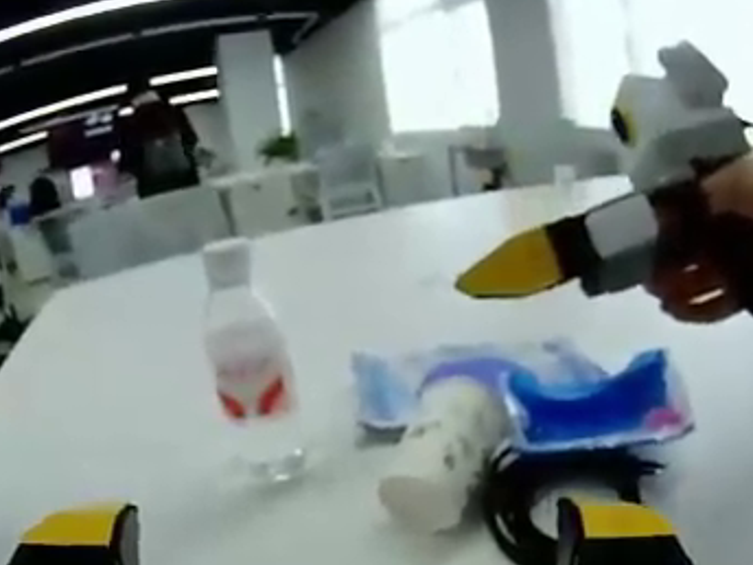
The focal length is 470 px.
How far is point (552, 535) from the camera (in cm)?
23.9
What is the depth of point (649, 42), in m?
1.806
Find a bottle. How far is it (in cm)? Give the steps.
Location: (246, 344)
Edges: (212, 370), (287, 353)
Span in pixels = √((287 − 212)² + (370 − 353)²) = 77 px
Actual span ≈ 5.0 cm
Depth = focal length × actual span / span in pixels = 470 × 5.0 / 77 = 30.5 cm
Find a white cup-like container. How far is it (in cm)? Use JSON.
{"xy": [449, 443], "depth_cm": 26.0}
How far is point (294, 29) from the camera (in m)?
5.512
